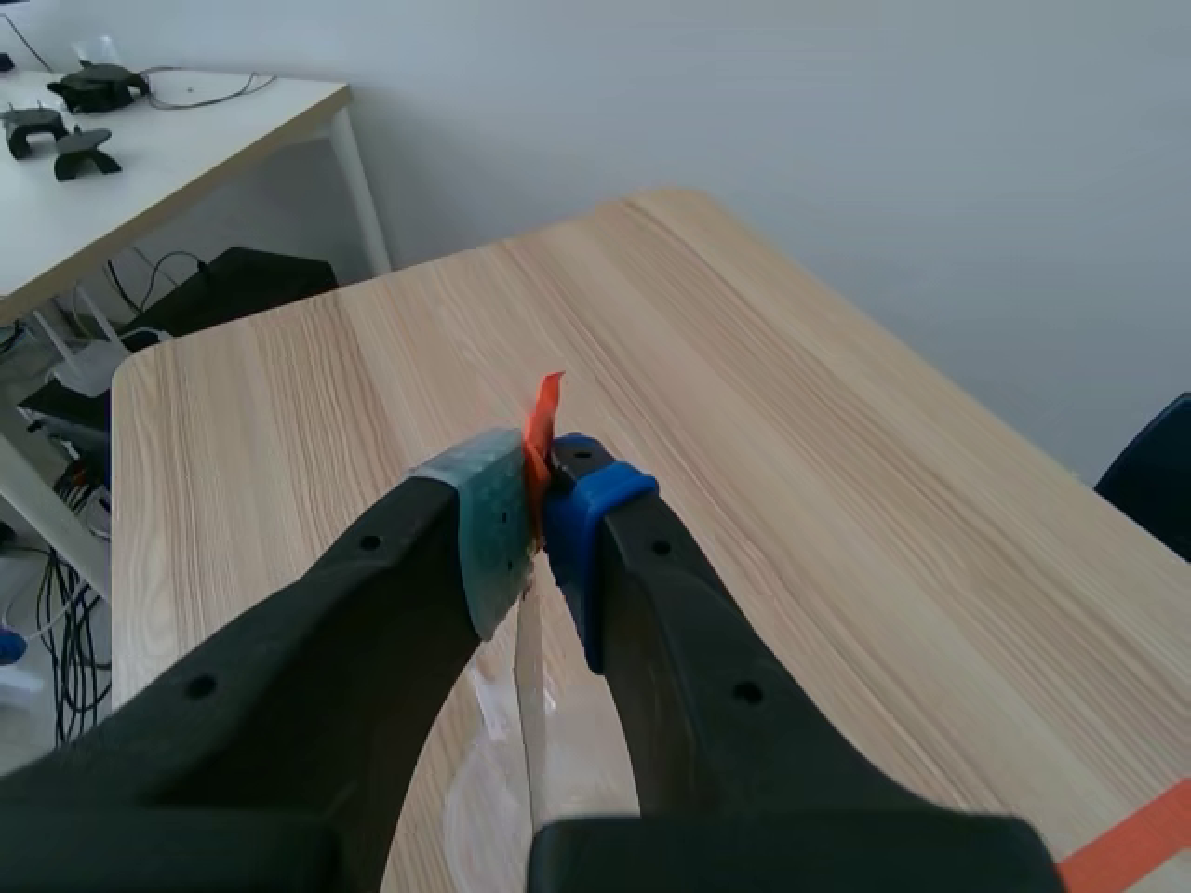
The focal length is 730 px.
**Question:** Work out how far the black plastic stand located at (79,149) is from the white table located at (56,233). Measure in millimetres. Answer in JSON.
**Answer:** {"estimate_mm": 166}

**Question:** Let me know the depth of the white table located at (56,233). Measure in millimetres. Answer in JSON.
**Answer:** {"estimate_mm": 813}

